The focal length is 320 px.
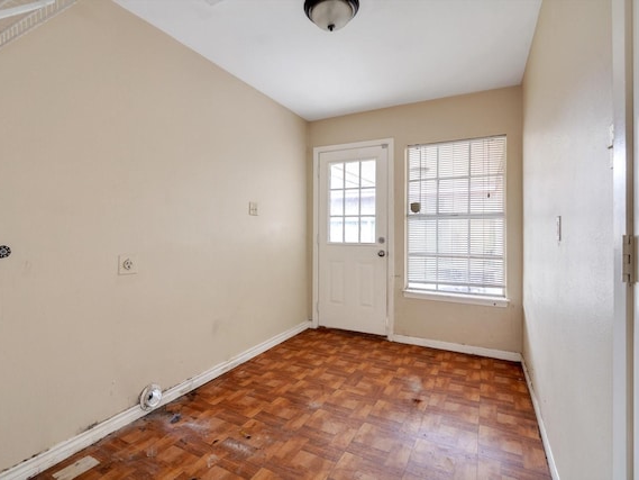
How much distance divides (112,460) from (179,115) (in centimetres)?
218

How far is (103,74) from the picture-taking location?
6.11ft

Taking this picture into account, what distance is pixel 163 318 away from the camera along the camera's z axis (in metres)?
2.24

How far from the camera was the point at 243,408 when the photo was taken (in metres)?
2.19

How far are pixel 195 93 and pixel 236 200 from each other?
0.91 m

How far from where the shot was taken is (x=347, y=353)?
322 cm

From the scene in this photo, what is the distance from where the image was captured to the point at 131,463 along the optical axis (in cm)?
165

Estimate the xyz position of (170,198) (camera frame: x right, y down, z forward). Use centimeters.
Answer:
(-107, -30, 228)

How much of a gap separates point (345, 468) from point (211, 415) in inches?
37.5

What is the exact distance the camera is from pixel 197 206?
250cm

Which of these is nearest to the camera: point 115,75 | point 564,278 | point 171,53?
point 564,278

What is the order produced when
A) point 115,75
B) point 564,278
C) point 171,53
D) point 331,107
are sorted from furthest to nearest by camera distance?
point 331,107, point 171,53, point 115,75, point 564,278

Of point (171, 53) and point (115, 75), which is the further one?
point (171, 53)

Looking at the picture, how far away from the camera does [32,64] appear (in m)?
1.56

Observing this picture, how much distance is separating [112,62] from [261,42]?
1.01m

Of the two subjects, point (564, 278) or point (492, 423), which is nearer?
point (564, 278)

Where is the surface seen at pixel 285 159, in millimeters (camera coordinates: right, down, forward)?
(-387, -918, 3660)

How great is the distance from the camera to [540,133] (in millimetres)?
2038

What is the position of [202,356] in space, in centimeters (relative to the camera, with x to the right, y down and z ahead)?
(-93, 93, 255)

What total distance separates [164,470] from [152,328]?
34.0 inches

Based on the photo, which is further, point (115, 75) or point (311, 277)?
point (311, 277)

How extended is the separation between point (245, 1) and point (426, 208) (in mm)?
2483

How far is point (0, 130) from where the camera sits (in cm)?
146
